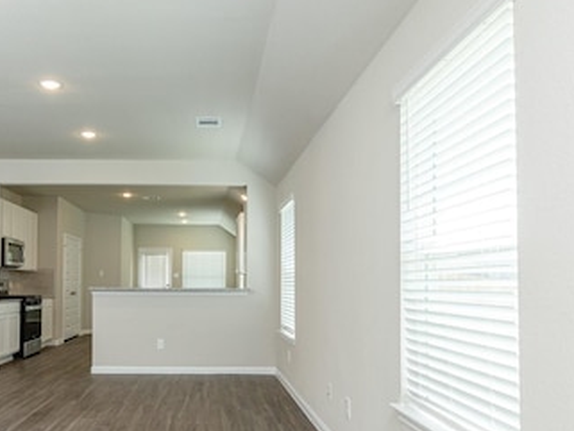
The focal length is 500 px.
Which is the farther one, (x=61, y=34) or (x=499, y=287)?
(x=61, y=34)

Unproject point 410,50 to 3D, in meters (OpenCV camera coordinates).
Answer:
(0.48, -0.66, 2.31)

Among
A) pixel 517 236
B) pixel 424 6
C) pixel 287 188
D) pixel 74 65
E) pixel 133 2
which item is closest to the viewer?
pixel 517 236

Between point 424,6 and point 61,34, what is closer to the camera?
point 424,6

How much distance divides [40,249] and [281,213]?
15.6 feet

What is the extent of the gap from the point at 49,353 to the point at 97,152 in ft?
11.4

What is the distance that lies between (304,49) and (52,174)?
398 cm

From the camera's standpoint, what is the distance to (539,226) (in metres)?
1.45

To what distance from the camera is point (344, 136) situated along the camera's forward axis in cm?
325

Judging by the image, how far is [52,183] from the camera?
224 inches

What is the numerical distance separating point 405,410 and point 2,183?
5.32 m

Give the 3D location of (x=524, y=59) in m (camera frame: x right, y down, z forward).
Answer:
(0.61, -0.40, 1.55)

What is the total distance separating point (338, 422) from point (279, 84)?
222cm

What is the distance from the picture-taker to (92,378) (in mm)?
5261

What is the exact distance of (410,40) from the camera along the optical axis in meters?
2.31

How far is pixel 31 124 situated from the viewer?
4434 mm

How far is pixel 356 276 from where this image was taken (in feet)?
9.50

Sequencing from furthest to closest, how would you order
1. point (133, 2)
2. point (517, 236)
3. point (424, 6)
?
point (133, 2) > point (424, 6) > point (517, 236)

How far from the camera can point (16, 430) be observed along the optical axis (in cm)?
322

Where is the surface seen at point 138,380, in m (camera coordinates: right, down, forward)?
(-1.66, 1.84, 5.26)

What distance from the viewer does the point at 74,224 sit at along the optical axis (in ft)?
29.8

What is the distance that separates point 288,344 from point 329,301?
70.3 inches

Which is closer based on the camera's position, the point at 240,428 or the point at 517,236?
the point at 517,236
